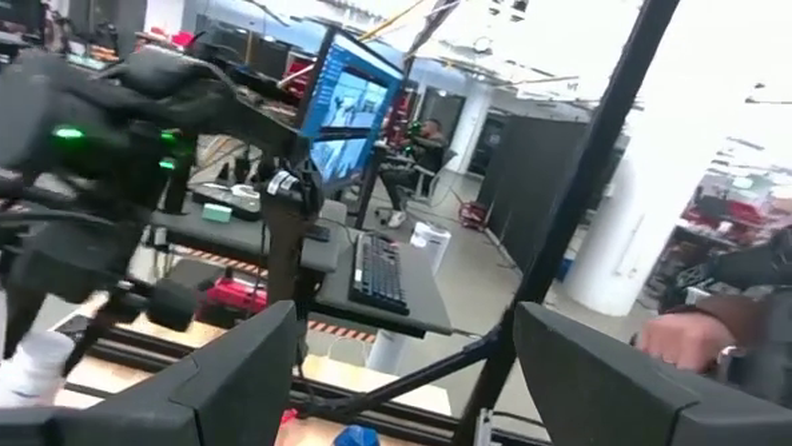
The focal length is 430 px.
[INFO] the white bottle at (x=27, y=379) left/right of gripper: left
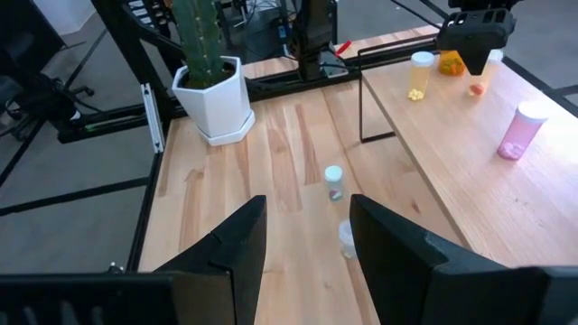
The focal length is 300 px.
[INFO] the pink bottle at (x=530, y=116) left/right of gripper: right
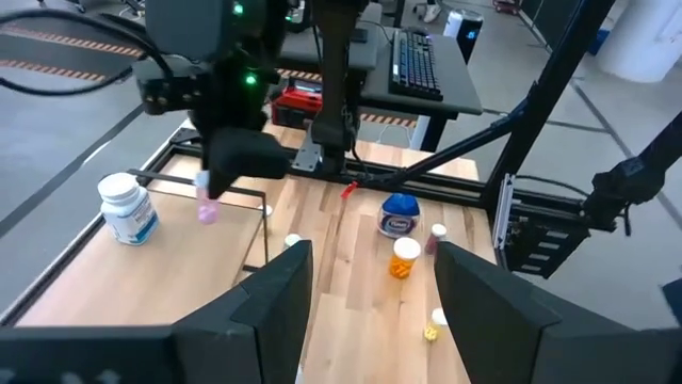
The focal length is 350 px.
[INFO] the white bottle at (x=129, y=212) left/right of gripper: left
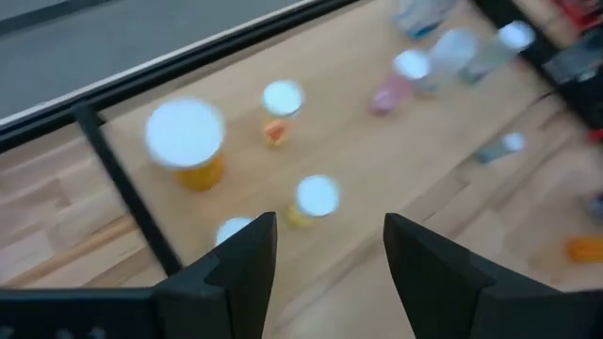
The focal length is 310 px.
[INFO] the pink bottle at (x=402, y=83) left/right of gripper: right
